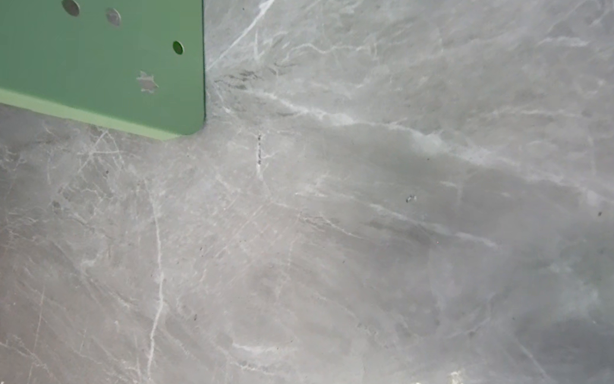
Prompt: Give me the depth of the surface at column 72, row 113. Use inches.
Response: 6.8 inches

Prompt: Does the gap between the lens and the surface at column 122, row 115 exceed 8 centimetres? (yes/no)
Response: yes

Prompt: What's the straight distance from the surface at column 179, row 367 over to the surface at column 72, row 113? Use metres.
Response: 0.118 metres

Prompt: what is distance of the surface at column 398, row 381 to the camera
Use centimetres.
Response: 15.1 centimetres

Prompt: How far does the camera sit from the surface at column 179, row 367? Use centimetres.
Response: 21.4 centimetres

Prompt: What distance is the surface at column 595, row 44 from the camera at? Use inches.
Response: 4.7 inches

